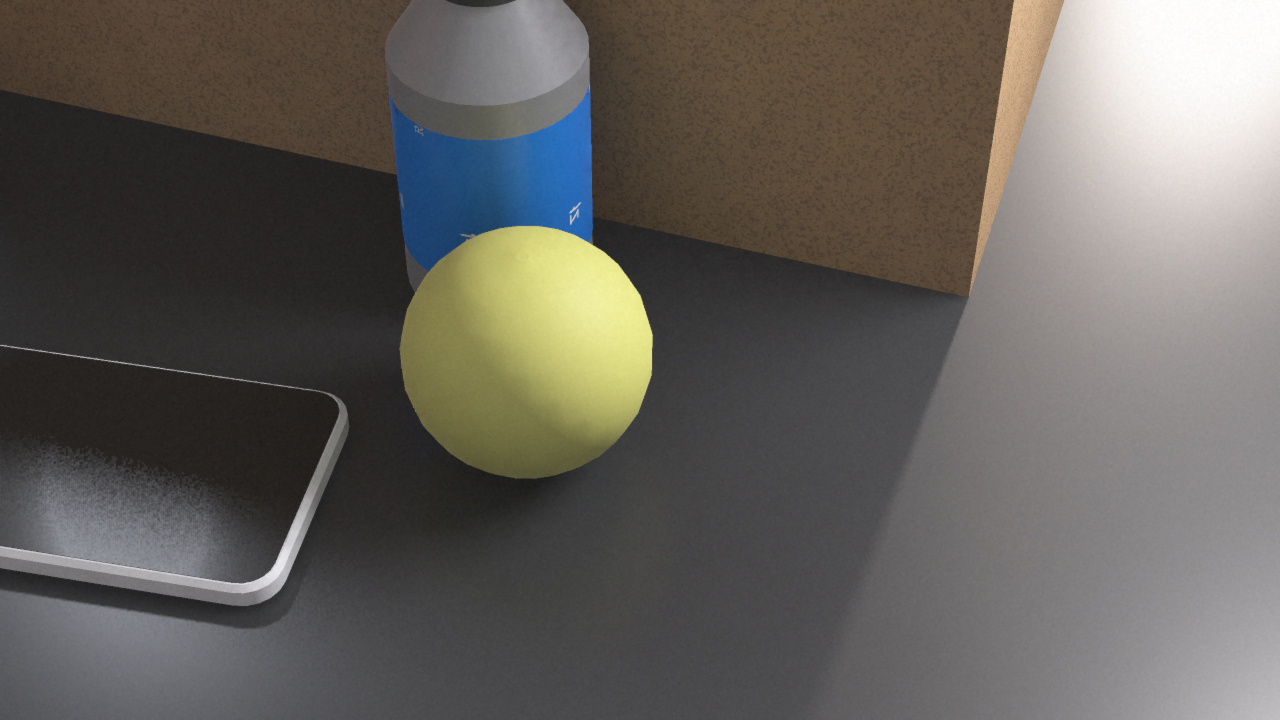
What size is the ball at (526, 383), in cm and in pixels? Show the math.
True size ≈ 6.5 cm
Opposite edges: (526, 226), (526, 477)
Apparent size = 477 - 226 = 251 px
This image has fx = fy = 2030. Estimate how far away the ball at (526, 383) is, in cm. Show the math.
Distance from the camera = focal length * true size / apparent size = 2030 * 6.5 / 251 = 52.6 cm
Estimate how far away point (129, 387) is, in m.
0.564
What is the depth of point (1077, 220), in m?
0.629
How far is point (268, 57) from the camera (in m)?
0.629
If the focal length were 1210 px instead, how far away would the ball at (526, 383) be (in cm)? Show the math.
Distance from the camera = focal length * true size / apparent size = 1210 * 6.5 / 251 = 31.3 cm
